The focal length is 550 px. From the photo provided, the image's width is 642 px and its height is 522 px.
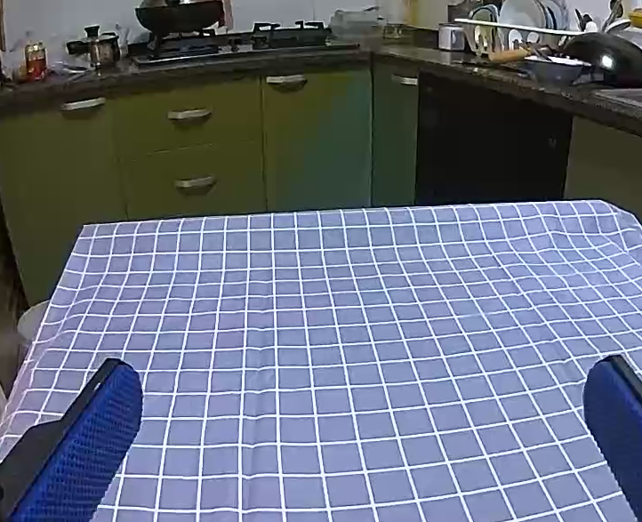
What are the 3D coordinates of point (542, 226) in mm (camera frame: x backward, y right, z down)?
(-603, 259, -38)

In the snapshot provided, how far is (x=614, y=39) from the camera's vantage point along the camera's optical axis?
1.194 m

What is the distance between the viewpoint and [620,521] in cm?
26.4

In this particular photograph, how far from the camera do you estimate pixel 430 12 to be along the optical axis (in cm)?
203.7

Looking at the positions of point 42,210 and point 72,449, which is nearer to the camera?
point 72,449

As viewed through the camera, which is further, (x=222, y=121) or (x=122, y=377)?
(x=222, y=121)

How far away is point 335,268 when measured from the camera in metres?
0.555

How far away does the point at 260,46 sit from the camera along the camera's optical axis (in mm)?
1753

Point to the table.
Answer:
(362, 342)

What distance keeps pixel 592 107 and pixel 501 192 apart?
376 mm

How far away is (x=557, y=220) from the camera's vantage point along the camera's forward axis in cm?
61.0

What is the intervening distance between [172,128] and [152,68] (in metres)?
0.192

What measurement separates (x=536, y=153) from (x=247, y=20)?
4.379ft

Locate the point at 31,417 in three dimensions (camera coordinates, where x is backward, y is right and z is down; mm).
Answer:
(-358, -218, 120)

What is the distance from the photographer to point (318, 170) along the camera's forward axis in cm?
182.1

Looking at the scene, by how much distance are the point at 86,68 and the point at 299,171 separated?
0.778 m

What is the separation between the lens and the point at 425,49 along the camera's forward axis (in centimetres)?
172.6

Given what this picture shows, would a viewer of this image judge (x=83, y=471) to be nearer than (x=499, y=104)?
Yes
